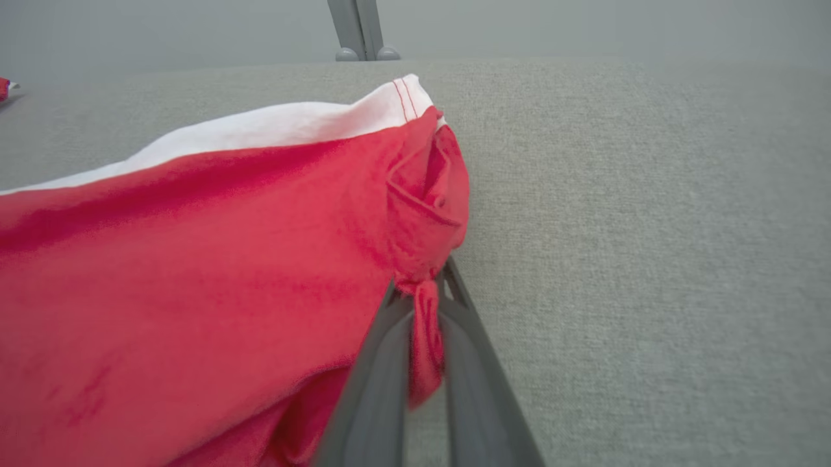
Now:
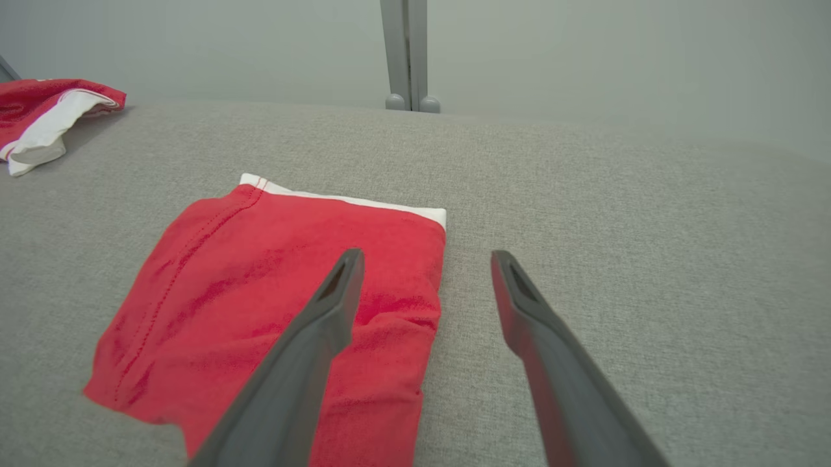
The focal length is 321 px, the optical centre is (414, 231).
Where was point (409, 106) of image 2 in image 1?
[362, 60]
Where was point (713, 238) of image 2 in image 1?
[734, 199]
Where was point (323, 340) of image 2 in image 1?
on the gripper
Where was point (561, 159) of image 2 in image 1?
[522, 103]
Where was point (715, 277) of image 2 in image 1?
[739, 260]
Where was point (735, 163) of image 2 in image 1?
[759, 91]
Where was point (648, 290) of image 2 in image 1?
[639, 290]
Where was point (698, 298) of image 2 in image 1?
[715, 296]
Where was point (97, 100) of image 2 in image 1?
out of view
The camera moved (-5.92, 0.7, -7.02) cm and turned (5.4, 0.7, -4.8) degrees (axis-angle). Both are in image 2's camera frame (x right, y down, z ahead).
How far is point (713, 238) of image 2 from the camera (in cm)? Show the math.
In image 1: (734, 199)
Lens distortion: too large to triangulate
Estimated depth ≈ 22.9 cm
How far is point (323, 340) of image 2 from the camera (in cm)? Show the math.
In image 1: it moves with the camera, so can't triangulate
Estimated depth ≈ 7.8 cm
